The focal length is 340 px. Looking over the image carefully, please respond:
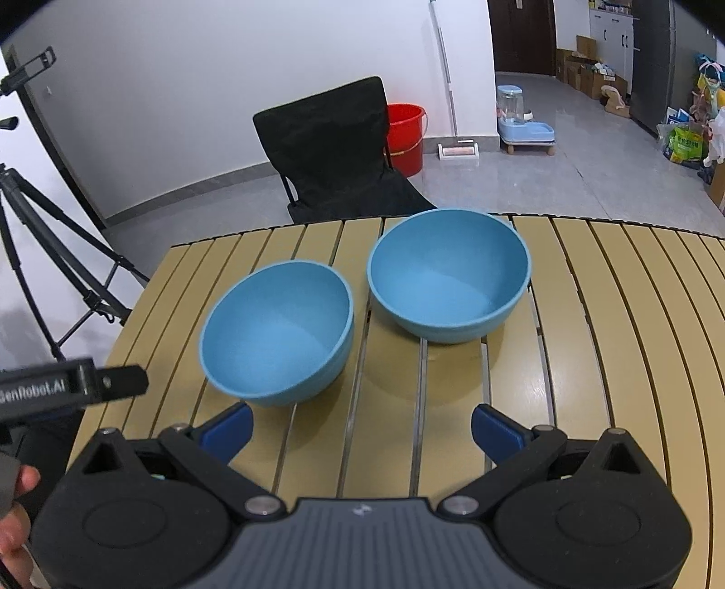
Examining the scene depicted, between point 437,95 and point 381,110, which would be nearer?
point 381,110

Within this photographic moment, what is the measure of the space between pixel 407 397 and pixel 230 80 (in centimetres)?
172.4

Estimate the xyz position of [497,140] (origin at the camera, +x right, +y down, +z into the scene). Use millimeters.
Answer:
(647, -916, 1357)

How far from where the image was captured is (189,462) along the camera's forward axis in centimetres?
6.7

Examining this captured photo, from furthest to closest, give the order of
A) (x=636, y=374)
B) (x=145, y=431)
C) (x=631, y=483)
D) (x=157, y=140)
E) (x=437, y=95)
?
(x=157, y=140), (x=437, y=95), (x=145, y=431), (x=636, y=374), (x=631, y=483)

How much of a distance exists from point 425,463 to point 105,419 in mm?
397

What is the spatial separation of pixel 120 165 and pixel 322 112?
6.013 ft

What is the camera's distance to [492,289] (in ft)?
1.030

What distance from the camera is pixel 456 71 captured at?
3.631 ft

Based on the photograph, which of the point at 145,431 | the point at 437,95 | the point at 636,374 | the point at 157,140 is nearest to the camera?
the point at 636,374

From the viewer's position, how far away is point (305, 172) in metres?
0.818

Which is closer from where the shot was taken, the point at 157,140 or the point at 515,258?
the point at 515,258

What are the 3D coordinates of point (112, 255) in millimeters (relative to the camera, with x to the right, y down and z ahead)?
(-640, -188, 666)

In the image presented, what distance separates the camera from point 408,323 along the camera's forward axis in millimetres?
256

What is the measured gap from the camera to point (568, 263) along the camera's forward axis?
0.334m

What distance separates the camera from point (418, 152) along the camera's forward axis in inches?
51.37

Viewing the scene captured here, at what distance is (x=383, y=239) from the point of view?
308 mm

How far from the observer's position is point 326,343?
325 millimetres

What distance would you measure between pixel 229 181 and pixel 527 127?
166.3 cm

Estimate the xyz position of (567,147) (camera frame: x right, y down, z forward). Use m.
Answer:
(1.094, -0.978, 1.375)

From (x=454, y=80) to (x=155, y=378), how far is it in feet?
5.075

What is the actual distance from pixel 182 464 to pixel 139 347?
16.81 inches

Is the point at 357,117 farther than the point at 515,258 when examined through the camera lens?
Yes
